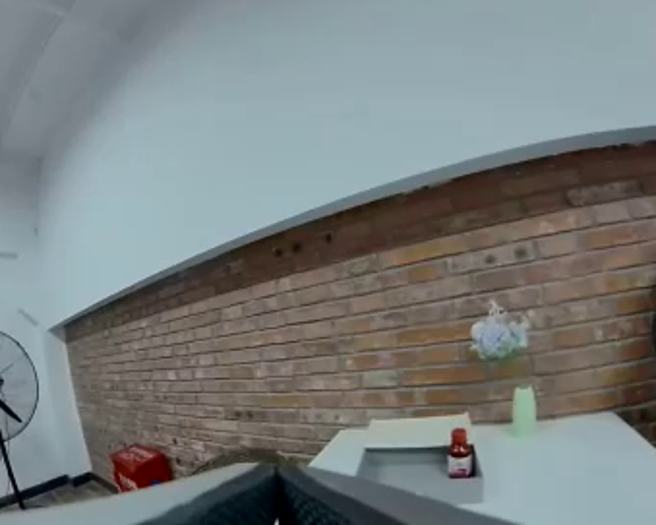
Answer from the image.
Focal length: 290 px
Query: I want the depth gap: how far behind the surface at (473, 250) is the surface at (57, 380)? In centimetres, please.
Result: Around 97 centimetres
Query: I want the depth gap: how far behind the surface at (397, 338) is the surface at (165, 159)? In centimetres, please.
Result: Around 32 centimetres
Query: I want the depth gap: how far behind the surface at (295, 518) is the surface at (86, 372)? In centimetres, please.
Result: Around 159 centimetres
Query: How far away does the surface at (198, 159) sit from the point where this was shot? In centimetres, please.
Result: Around 106 centimetres
Query: distance from the surface at (57, 380) to the surface at (397, 338)? In centimetres, please.
Result: Around 285 centimetres
Query: In three-dimensional space, how far apart are the surface at (473, 250) and the surface at (295, 518)? In centimetres, please.
Result: Around 83 centimetres
